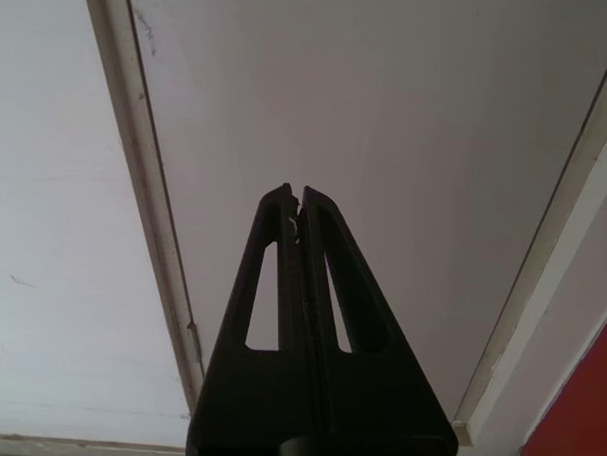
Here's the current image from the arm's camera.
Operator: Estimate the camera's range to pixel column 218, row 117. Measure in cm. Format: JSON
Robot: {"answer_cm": 58.1}
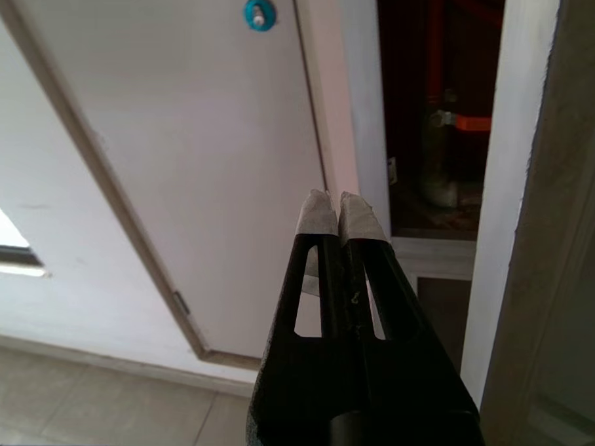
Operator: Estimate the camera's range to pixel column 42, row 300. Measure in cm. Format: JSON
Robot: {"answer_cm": 148.8}
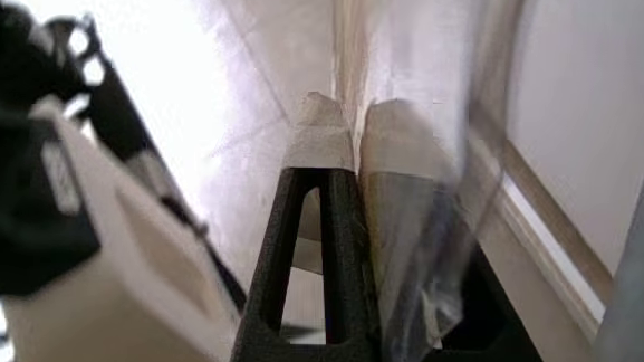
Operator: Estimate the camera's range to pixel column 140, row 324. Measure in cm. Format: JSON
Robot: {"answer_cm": 34.3}
